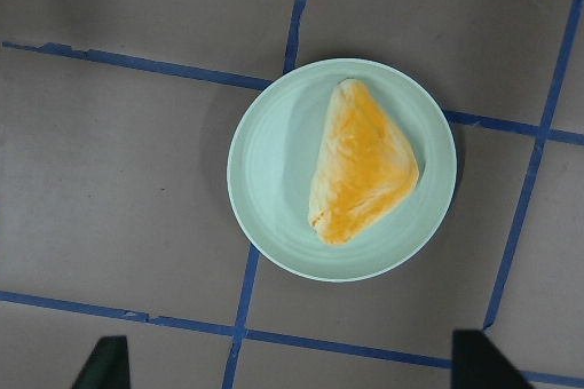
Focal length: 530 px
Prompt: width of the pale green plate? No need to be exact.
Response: The physical width of the pale green plate comes out to 20 cm.

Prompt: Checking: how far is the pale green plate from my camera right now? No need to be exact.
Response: From the viewpoint of this photo, the pale green plate is 48 cm away.

